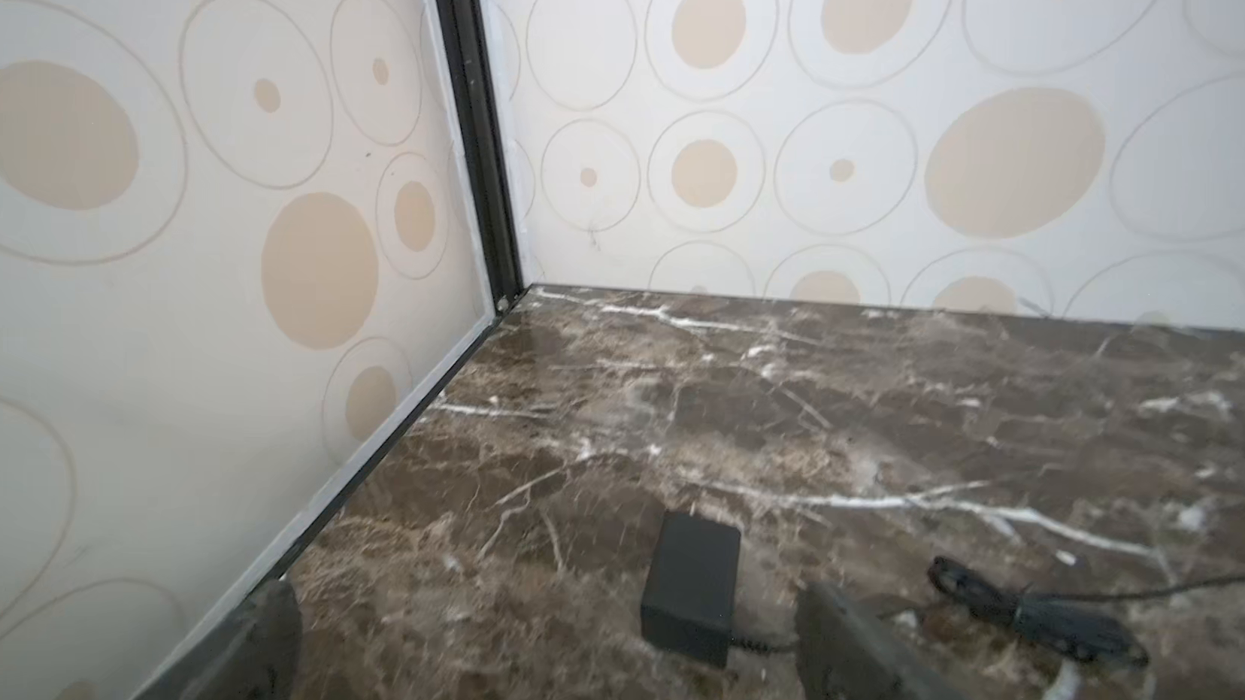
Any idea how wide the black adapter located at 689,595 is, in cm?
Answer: Best guess: 3.5 centimetres.
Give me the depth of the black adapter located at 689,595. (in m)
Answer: The depth is 0.206 metres.
